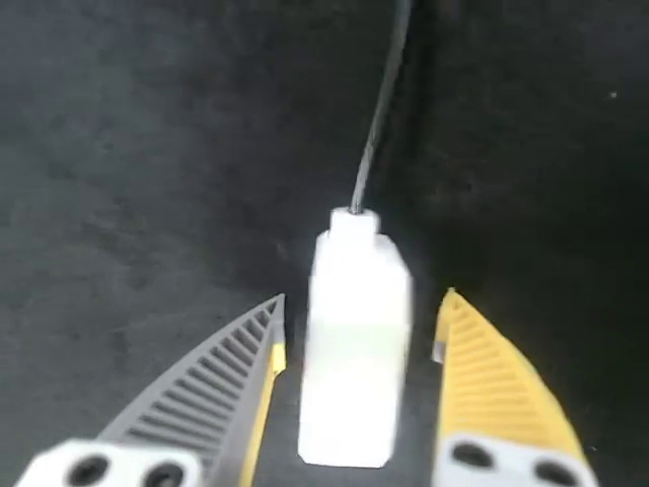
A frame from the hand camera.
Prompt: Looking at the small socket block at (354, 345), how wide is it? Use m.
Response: 0.025 m

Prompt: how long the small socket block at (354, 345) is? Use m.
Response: 0.068 m

